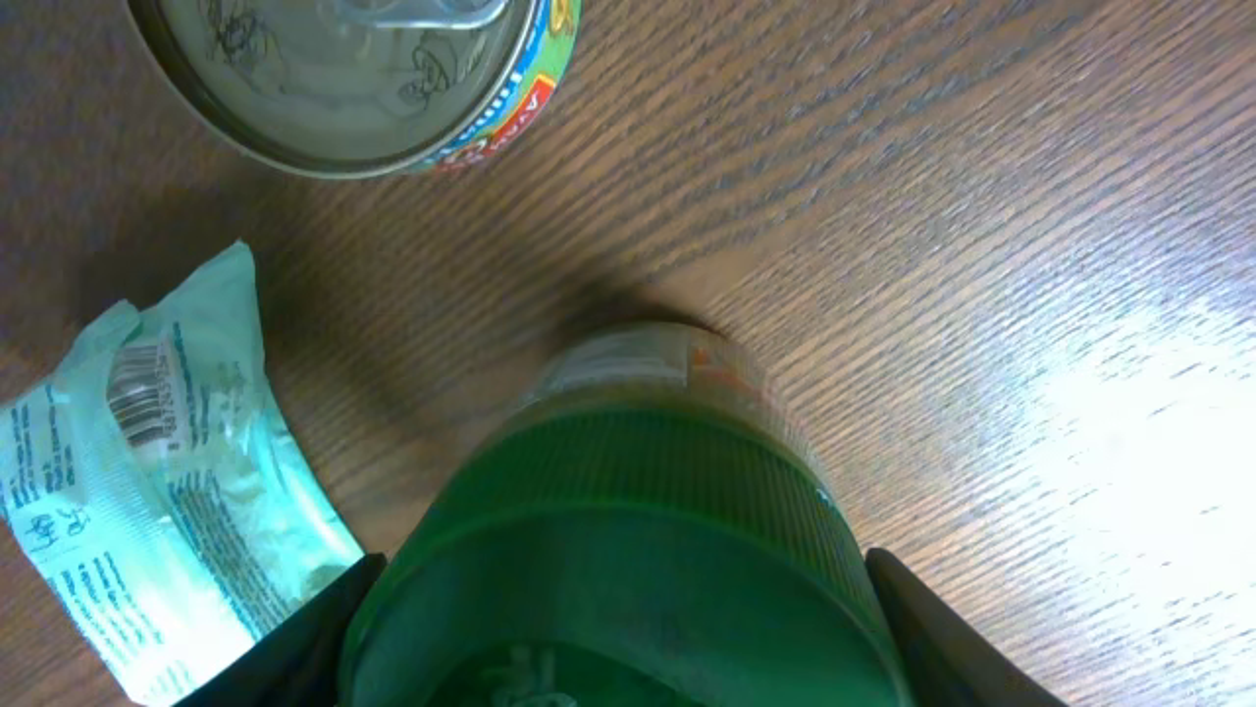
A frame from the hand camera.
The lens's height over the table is 13.9 centimetres.
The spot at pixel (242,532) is 2.5 centimetres above the table.
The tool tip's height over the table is 5.8 centimetres.
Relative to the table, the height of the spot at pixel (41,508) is 4.3 centimetres.
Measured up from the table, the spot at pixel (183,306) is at 2.0 centimetres.
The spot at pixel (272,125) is 3.0 centimetres above the table.
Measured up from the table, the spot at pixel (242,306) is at 1.7 centimetres.
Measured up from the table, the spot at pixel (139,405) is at 3.4 centimetres.
